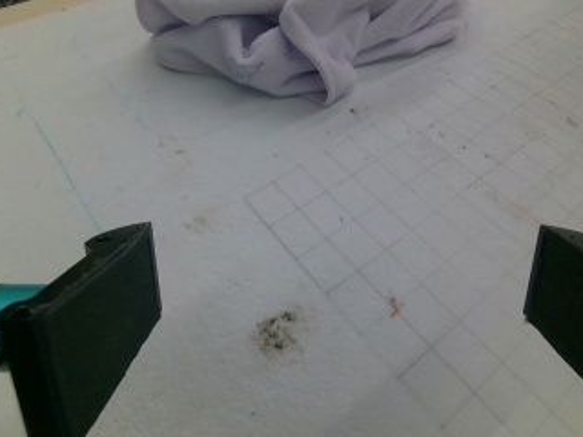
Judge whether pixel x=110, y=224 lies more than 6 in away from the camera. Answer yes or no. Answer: Yes
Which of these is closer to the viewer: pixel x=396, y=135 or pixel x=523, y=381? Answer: pixel x=523, y=381
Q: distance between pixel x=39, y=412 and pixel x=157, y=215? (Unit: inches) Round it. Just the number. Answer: 6
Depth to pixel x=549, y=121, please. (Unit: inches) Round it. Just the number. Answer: 10
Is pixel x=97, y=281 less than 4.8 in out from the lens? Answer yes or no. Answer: Yes
